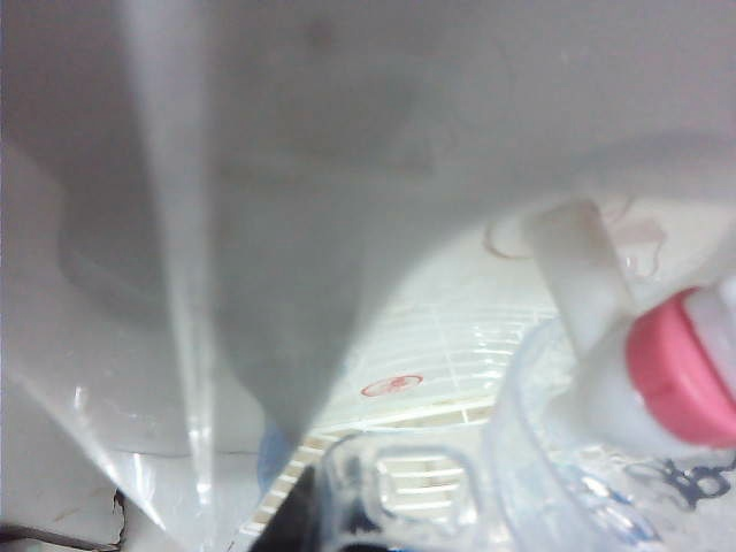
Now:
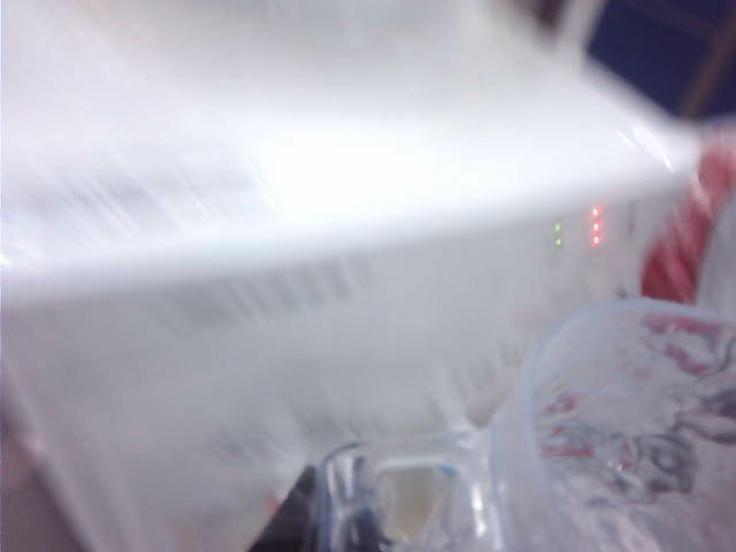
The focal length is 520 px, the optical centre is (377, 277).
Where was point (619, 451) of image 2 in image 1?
out of view
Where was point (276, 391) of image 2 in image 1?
out of view
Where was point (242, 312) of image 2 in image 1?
out of view
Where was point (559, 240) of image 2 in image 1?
out of view
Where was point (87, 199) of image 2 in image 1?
out of view
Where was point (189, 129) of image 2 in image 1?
out of view
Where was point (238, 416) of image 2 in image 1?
out of view
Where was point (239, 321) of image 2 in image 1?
out of view
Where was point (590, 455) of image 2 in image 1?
out of view
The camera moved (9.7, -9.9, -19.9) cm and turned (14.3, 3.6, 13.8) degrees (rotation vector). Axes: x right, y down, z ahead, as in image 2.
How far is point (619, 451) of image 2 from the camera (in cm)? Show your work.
Match in image 1: out of view, so can't triangulate
Depth by eye ≈ 18.5 cm
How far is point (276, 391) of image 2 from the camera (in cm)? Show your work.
Match in image 1: out of view, so can't triangulate
Depth by eye ≈ 20.5 cm
